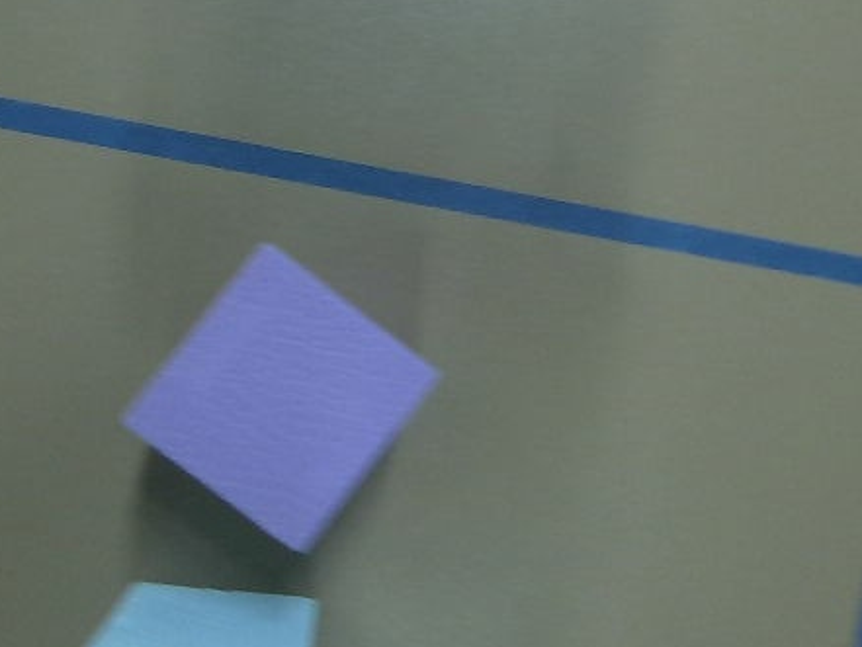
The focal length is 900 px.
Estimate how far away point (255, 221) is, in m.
0.30
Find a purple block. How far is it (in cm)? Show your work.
Location: (286, 393)
Endpoints: (212, 488), (350, 306)
Apparent size = sqrt((350 - 212)**2 + (488 - 306)**2) = 228 px
True size ~ 6.1 cm
Distance from the camera = focal length * true size / apparent size = 900 * 6.1 / 228 = 24.1 cm
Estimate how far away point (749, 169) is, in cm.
31.5
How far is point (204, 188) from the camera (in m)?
0.30
